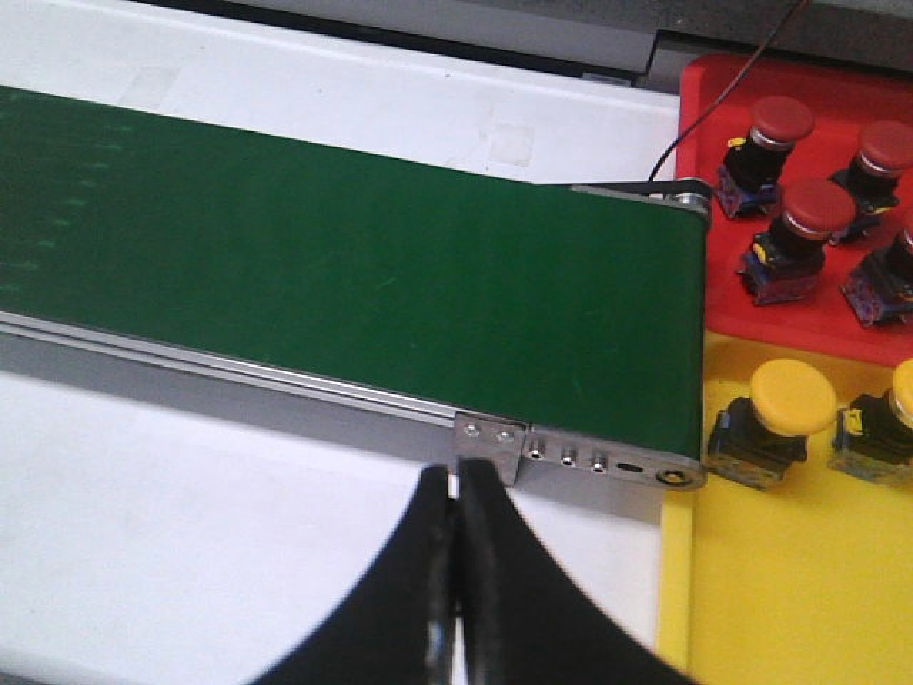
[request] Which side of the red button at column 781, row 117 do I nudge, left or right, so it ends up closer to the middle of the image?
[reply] right
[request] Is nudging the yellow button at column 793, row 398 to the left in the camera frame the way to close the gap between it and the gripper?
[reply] yes
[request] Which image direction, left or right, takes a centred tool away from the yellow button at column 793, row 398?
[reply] left
